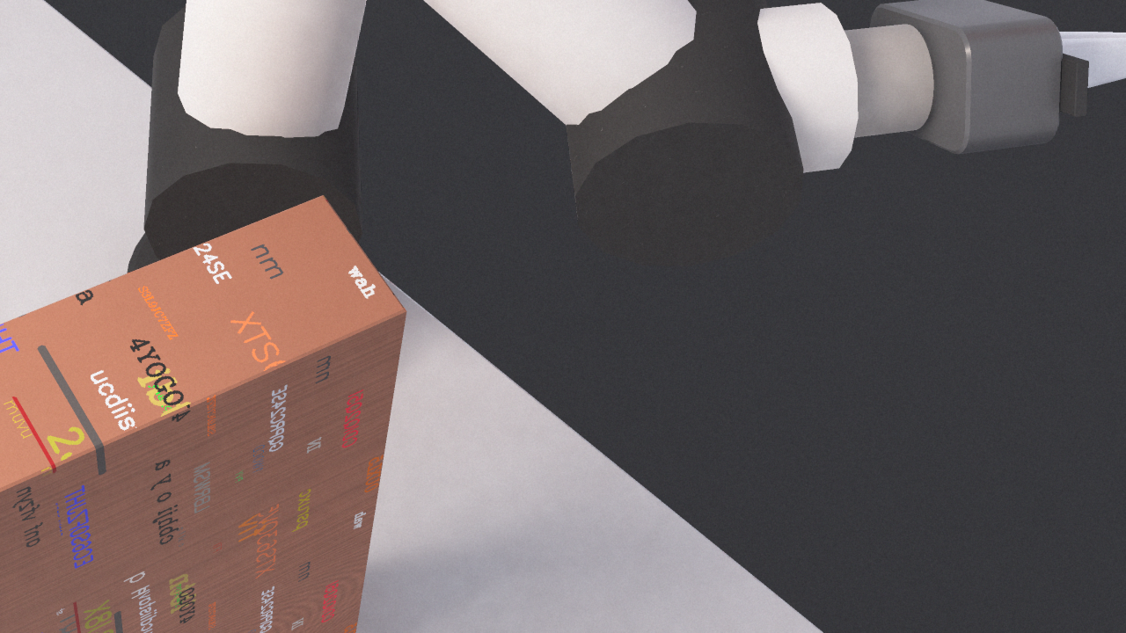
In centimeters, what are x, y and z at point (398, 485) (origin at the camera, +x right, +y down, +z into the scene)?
(-8.3, 8.6, 86.7)

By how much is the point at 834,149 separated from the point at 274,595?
300 mm

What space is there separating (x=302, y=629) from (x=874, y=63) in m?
0.35

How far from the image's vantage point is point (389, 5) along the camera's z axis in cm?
232.8

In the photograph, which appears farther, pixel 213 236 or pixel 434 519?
pixel 434 519

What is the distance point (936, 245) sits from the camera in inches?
88.25

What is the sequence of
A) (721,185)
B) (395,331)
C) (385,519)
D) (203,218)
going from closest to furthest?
(395,331)
(721,185)
(203,218)
(385,519)

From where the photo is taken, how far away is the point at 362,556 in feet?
2.31

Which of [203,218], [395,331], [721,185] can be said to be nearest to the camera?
[395,331]

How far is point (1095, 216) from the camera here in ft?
7.61

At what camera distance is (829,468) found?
201.3 centimetres

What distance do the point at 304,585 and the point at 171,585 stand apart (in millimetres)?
82

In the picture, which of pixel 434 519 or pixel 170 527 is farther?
pixel 434 519

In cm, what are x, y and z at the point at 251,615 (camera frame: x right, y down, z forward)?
(-12.5, 12.0, 68.4)

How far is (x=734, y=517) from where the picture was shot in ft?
6.41

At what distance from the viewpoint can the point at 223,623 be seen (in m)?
0.67

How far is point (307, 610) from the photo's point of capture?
71.5cm

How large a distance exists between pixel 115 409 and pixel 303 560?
0.17 m

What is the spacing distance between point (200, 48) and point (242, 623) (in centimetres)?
23.9

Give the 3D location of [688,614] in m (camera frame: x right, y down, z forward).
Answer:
(0.063, 0.149, 0.853)

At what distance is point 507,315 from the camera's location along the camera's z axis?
81.21 inches

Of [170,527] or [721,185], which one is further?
[721,185]
